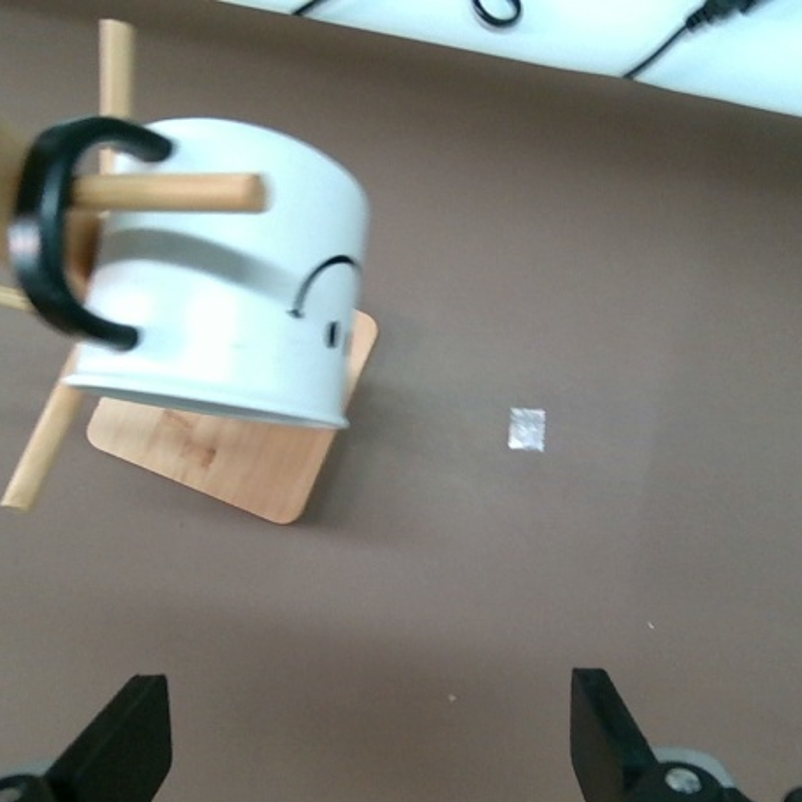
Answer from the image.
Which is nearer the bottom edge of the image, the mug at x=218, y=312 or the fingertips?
The fingertips are closer to the bottom edge than the mug at x=218, y=312.
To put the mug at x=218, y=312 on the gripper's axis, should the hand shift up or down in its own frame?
Move up.
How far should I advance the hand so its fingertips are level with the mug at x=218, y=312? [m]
That'd be 0.043 m.
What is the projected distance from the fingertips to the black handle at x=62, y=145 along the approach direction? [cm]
About 1.8 cm.
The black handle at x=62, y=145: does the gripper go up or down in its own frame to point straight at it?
You'd move up.
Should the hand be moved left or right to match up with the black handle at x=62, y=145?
The black handle at x=62, y=145? left.
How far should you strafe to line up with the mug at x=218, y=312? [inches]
1.9 in to the left.
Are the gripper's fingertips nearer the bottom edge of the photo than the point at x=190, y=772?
No.
